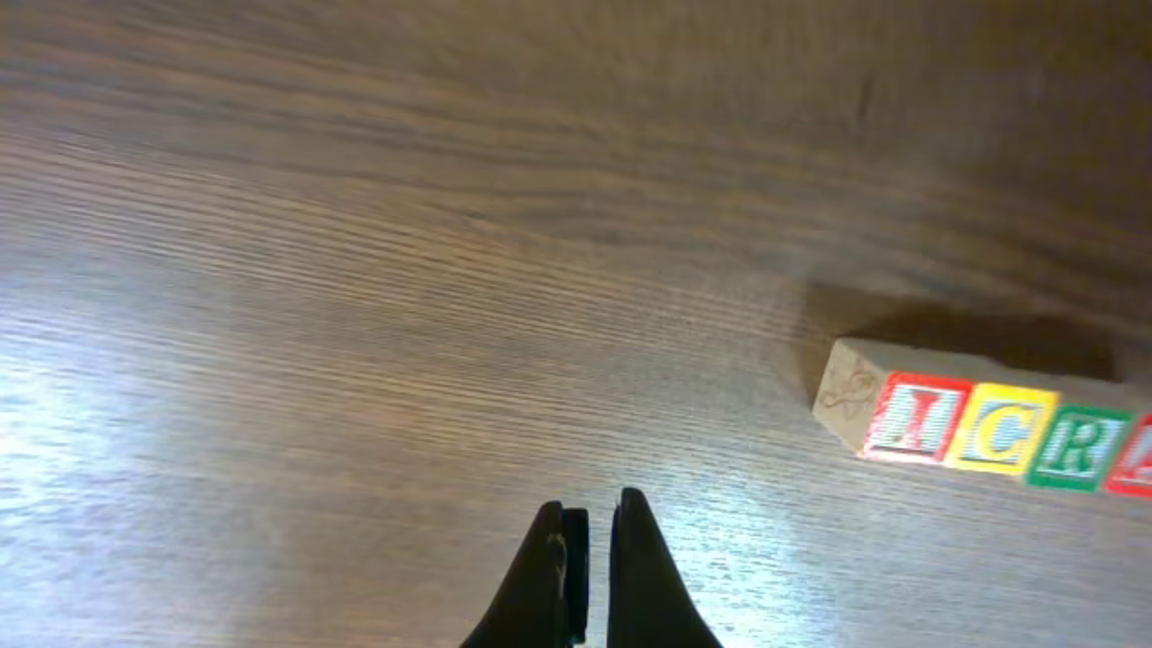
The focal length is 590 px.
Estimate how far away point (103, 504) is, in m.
0.190
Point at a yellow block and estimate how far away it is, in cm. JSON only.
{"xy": [1001, 429], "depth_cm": 18.3}
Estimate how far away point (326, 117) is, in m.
0.161
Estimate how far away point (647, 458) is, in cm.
20.7
